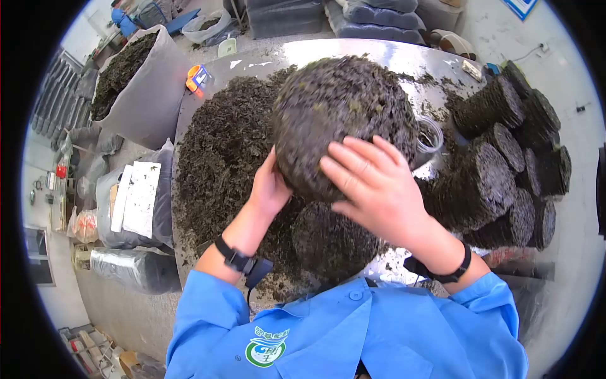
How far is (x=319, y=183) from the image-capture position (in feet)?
0.750

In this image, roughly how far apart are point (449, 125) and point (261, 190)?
834 millimetres

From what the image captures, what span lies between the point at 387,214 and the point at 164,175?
0.861 metres

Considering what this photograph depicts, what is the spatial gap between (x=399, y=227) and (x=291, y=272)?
507mm

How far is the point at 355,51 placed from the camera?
746mm

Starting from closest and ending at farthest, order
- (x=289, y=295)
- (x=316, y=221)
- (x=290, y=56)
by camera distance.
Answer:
(x=316, y=221)
(x=289, y=295)
(x=290, y=56)

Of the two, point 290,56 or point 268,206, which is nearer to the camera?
point 268,206

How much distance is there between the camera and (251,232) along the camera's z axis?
31.7cm

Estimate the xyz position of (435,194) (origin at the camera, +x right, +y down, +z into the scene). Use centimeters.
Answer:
(40.1, 1.6, 56.8)

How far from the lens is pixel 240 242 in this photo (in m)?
0.305

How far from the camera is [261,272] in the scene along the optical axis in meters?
0.321

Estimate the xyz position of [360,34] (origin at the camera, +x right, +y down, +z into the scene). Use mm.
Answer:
(343, -1202, 1121)

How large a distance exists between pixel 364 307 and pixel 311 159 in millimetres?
215

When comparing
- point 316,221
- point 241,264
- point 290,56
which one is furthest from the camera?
point 290,56

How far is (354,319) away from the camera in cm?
21.2

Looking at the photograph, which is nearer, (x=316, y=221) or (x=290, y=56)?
(x=316, y=221)

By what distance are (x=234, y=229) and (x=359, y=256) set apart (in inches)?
11.45

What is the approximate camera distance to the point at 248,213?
31.9 cm

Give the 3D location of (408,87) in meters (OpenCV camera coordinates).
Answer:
(0.416, -0.466, 0.723)

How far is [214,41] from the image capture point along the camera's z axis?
1.500 metres

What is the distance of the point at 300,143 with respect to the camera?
8.79 inches

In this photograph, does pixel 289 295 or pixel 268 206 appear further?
pixel 289 295

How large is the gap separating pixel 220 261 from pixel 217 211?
0.391 meters
